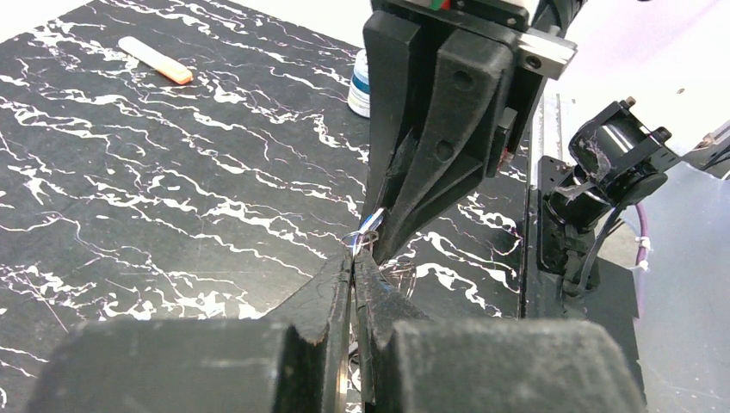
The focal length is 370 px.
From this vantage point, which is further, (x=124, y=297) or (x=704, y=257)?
(x=704, y=257)

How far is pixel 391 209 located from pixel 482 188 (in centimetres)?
32.6

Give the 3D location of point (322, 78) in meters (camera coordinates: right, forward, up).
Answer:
(-0.054, 0.555, 0.197)

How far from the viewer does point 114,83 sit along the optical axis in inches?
18.28

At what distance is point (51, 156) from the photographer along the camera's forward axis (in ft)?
1.249

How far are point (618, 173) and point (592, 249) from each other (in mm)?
94

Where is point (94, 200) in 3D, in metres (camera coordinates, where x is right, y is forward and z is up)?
(-0.258, 0.359, 0.009)

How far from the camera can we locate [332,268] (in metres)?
0.115

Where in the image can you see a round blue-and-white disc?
(360,82)

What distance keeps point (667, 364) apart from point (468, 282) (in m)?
0.213

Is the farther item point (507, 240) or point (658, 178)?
point (507, 240)

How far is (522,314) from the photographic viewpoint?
1.226ft

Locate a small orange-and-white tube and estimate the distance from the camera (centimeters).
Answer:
(155, 60), 49.2 centimeters

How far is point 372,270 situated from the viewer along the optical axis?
11.3 centimetres

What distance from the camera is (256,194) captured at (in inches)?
15.76

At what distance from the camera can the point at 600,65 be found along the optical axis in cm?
59.8

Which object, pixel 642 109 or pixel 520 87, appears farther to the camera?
pixel 642 109

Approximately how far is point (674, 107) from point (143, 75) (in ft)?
1.939

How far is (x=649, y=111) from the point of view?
340 mm
